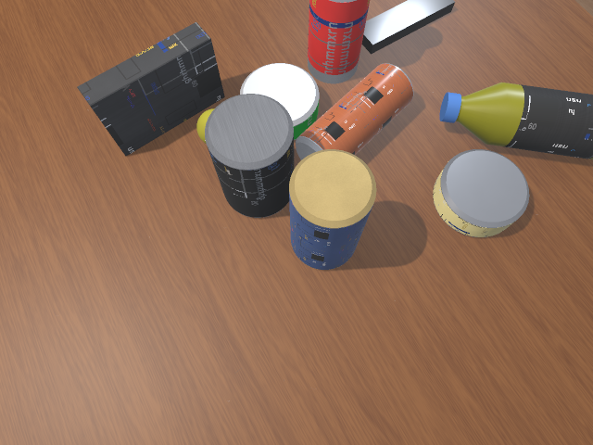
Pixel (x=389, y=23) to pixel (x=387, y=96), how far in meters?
Roughly 0.14 m.
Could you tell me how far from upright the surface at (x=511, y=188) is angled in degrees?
Roughly 90 deg.
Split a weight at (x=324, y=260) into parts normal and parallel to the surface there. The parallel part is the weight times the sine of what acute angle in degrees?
Roughly 90 deg.
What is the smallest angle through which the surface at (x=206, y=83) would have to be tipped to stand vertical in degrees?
Roughly 0 deg.
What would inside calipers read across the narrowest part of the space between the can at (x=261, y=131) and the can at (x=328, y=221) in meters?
Roughly 0.02 m.
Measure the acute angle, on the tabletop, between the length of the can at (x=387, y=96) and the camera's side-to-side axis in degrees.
Roughly 46 deg.
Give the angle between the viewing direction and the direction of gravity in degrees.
Roughly 22 deg.
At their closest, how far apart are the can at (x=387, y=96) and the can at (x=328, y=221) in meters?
Roughly 0.03 m.
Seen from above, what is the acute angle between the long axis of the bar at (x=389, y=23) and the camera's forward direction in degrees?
Roughly 57 deg.
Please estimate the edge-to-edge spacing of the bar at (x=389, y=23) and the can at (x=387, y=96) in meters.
Roughly 0.05 m.
